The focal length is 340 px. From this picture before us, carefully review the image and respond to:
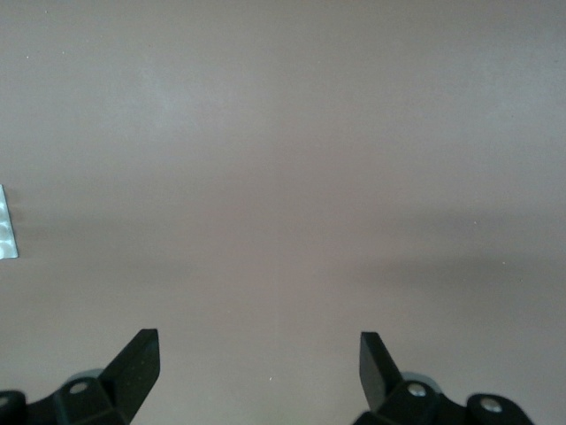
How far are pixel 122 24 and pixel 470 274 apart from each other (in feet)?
2.132

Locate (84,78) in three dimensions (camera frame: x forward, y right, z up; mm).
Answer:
(524, -311, 210)

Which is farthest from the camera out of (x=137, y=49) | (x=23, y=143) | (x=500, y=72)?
(x=23, y=143)

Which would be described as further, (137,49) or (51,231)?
(51,231)

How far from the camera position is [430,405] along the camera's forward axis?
0.321 ft

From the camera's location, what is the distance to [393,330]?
558mm

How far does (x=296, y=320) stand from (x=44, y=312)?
1.498ft

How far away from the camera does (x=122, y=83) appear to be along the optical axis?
52.1 centimetres

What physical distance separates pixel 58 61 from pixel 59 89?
0.042 m

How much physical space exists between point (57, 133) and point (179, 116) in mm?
207

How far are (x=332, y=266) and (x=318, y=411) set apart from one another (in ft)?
0.892

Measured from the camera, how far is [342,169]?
515mm

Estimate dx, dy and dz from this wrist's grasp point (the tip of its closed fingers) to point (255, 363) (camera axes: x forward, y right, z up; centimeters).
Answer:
(43.0, -4.2, -20.1)

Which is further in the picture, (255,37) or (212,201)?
(212,201)

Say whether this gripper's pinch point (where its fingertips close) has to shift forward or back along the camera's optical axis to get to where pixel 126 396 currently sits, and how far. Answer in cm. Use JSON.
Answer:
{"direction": "back", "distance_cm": 4.4}

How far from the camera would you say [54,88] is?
20.95 inches

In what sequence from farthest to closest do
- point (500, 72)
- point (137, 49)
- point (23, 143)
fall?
point (23, 143) → point (137, 49) → point (500, 72)

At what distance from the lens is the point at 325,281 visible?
552 mm

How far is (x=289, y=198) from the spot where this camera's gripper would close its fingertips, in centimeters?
37.7

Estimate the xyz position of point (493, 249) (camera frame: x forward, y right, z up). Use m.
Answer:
(0.517, 0.318, -0.054)

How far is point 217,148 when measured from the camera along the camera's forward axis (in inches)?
20.70

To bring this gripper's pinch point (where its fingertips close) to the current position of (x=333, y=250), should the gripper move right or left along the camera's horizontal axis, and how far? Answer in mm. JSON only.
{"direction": "right", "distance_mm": 87}

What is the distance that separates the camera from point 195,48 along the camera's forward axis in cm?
50.0

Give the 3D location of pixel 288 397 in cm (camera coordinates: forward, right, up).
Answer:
(60.1, 0.6, -32.3)

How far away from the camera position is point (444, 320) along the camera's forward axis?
546mm

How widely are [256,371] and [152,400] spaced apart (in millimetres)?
210

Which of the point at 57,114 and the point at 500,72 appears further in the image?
the point at 57,114
